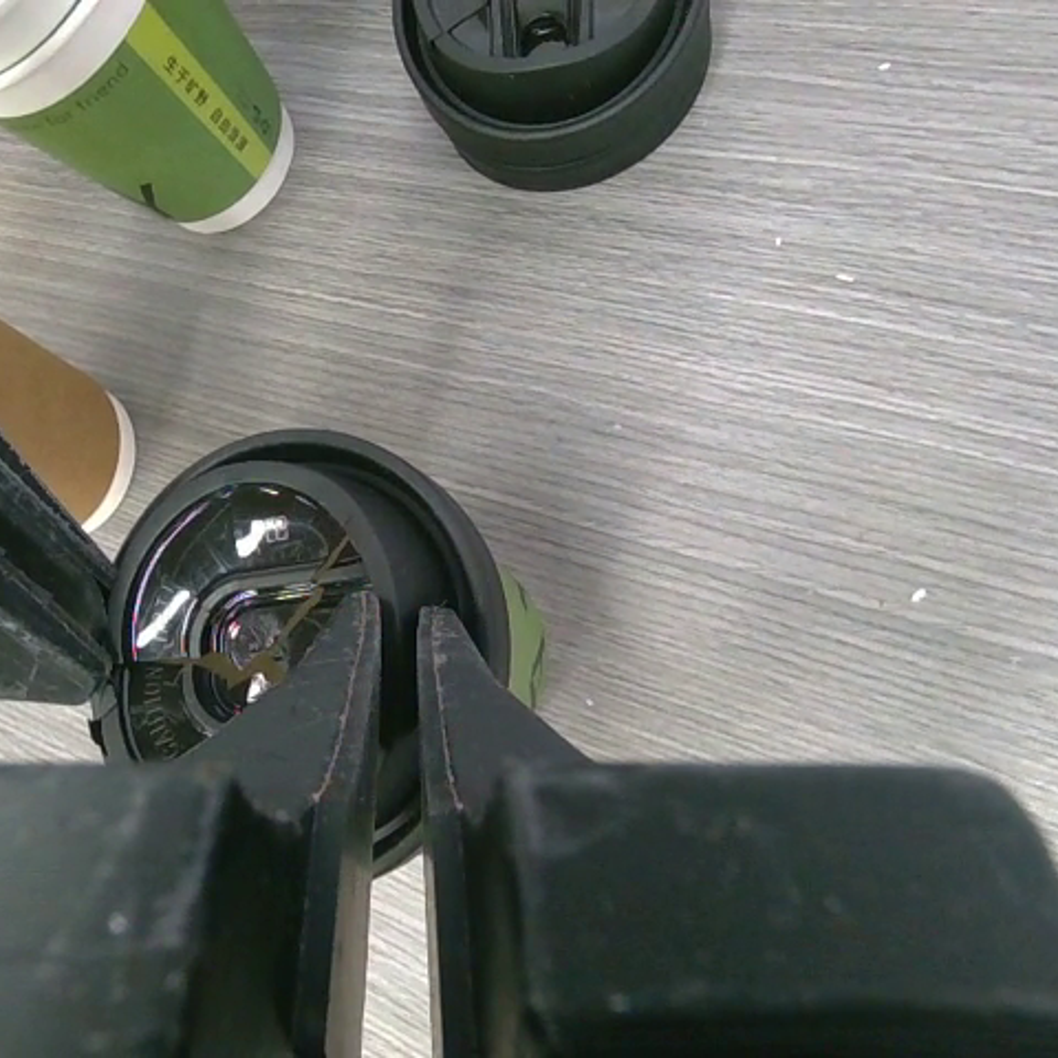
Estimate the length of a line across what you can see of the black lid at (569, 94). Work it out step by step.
Real size ≈ 8.3 cm
Edge pixels: (422, 94), (697, 94)
Apparent size = 697 − 422 = 275 px
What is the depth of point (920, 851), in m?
0.03
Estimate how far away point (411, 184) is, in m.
0.30
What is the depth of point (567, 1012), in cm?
3.6
